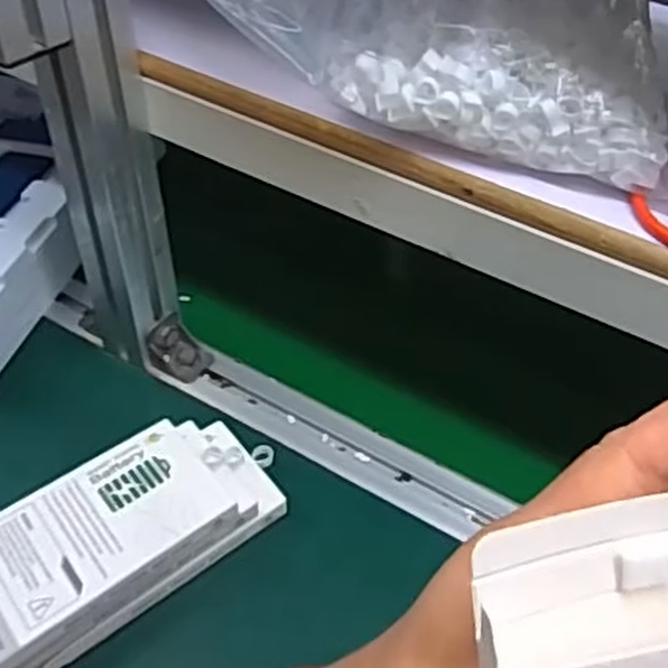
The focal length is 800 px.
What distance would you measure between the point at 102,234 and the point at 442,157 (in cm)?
23.9

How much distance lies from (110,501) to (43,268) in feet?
0.698

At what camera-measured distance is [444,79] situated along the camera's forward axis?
0.365 meters

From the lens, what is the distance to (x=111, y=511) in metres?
0.482

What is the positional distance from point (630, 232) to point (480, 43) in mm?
115

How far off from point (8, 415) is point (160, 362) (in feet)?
0.463

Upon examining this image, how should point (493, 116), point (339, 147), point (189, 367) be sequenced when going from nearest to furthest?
point (493, 116)
point (339, 147)
point (189, 367)

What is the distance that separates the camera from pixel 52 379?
2.254 feet

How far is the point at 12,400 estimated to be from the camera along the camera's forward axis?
2.213 ft

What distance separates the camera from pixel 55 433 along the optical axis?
0.670 metres

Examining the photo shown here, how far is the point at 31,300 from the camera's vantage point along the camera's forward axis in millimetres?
619

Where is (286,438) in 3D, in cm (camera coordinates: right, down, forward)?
(-2.7, 6.5, 55.9)

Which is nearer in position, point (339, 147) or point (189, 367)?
point (339, 147)

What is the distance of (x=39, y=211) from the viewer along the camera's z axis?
63.3 cm

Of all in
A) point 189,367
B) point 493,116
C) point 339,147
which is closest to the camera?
point 493,116

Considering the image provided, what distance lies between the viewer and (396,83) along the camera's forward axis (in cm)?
37.4

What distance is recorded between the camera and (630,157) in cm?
35.3

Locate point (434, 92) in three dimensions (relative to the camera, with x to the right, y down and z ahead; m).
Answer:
(0.048, -0.116, 0.369)

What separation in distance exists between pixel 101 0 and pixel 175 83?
0.060 m

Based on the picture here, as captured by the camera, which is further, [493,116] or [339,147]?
[339,147]

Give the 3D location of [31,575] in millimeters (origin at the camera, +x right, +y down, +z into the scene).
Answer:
(-146, 115, 456)

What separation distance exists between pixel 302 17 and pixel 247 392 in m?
0.288
